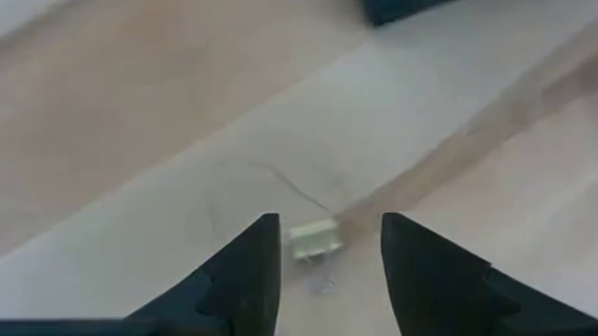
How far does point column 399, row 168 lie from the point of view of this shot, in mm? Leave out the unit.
143
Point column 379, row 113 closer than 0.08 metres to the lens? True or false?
false
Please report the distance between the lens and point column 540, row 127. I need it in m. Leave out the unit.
0.15
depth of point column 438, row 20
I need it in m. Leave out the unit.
0.14
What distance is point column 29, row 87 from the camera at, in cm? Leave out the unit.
12
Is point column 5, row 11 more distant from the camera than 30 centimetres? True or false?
false
